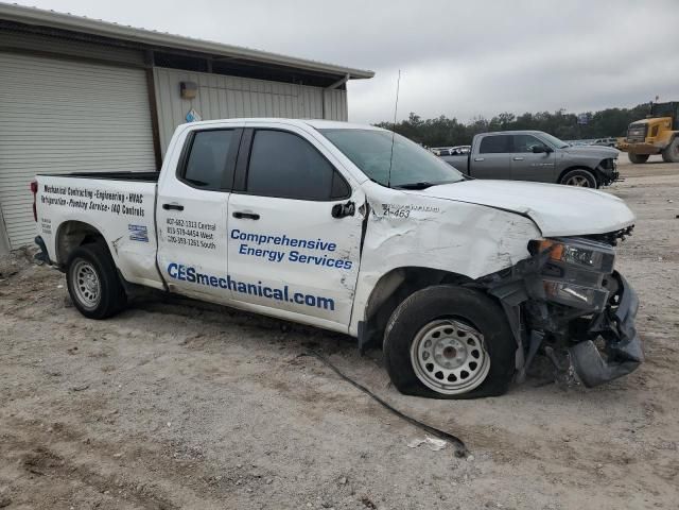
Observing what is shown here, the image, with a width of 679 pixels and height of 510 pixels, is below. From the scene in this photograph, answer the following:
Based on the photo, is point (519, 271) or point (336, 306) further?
point (336, 306)

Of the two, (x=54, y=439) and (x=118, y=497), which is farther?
(x=54, y=439)

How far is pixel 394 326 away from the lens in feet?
12.0

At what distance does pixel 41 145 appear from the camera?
372 inches

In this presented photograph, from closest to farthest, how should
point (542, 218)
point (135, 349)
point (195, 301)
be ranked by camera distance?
point (542, 218)
point (135, 349)
point (195, 301)

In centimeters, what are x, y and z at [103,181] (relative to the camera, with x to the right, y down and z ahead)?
(-225, -70, 534)

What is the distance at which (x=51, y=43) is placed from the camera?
934cm

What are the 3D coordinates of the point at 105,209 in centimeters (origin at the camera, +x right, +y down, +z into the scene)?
(-222, -43, 532)

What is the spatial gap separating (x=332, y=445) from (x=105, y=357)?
7.92 ft

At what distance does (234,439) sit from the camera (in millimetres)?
3273

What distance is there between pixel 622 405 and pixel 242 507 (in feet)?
7.93

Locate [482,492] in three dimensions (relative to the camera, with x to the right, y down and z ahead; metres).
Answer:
(0.70, 1.16, 2.73)

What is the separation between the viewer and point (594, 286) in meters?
3.25

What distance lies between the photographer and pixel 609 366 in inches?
136

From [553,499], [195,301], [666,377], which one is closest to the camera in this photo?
[553,499]

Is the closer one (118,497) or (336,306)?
(118,497)

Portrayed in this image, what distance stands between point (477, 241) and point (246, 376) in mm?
1977

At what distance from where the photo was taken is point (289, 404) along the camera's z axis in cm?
371

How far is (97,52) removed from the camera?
1007 centimetres

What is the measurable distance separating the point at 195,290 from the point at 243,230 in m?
0.86

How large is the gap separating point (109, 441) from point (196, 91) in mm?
9790

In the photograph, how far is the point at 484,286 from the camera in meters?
3.48

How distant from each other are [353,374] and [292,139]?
1839mm
